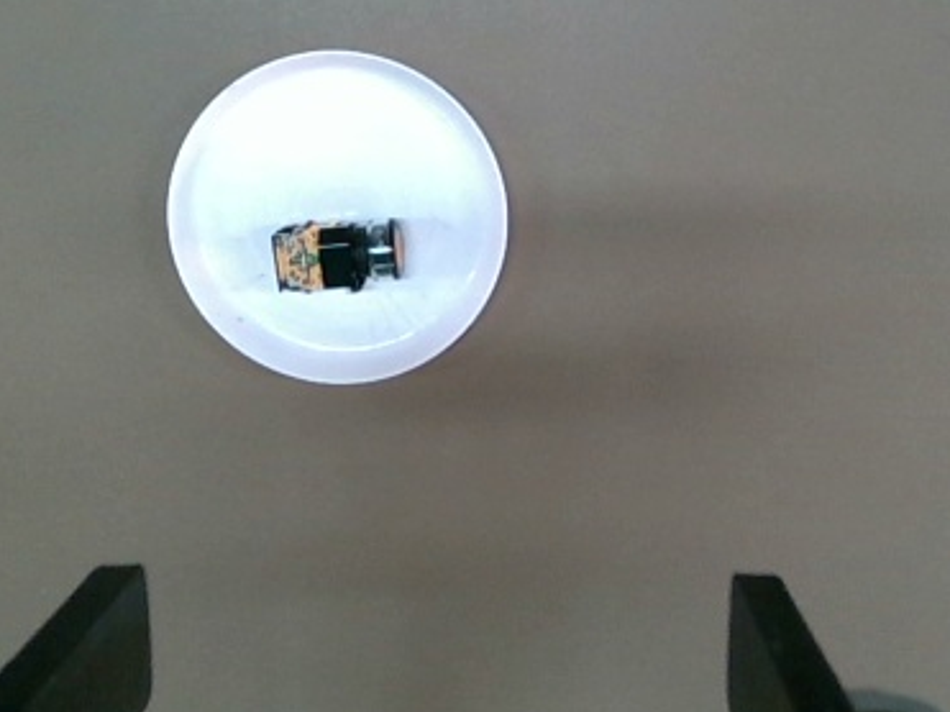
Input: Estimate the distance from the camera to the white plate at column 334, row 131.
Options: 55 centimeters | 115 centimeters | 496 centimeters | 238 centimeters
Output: 55 centimeters
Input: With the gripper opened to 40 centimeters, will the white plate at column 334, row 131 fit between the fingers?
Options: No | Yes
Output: Yes
